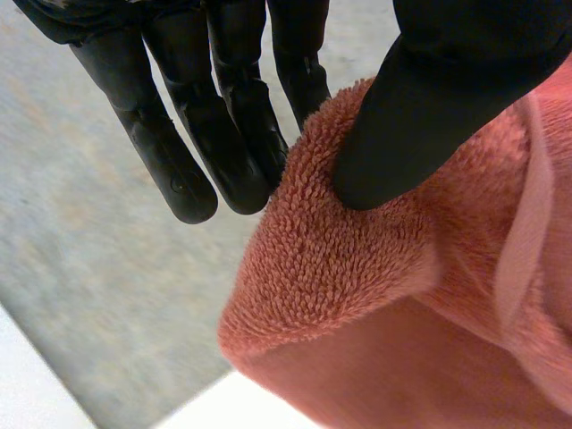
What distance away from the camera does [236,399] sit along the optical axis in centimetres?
58.1

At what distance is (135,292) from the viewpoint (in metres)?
0.641

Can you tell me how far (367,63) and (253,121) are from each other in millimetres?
674

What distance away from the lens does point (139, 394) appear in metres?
0.647

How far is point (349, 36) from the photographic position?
0.712 m

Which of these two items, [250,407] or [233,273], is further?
[233,273]

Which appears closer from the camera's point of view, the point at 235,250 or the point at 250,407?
the point at 250,407

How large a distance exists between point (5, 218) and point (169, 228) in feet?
0.884

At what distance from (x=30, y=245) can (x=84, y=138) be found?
0.683 feet

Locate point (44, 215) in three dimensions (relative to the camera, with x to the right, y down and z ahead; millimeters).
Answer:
(-423, -3, 606)

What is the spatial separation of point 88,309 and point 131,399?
0.185 meters

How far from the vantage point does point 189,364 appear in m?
0.664

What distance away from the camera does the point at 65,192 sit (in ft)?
2.010

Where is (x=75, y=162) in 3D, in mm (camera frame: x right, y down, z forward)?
(-373, -98, 614)

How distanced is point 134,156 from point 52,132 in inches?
5.51

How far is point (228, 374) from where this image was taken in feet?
2.203

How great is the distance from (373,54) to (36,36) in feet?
2.036

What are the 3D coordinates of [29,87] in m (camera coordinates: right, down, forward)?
(-0.441, -0.223, 0.594)

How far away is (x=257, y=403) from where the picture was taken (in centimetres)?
53.6

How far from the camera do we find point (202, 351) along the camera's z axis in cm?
66.8
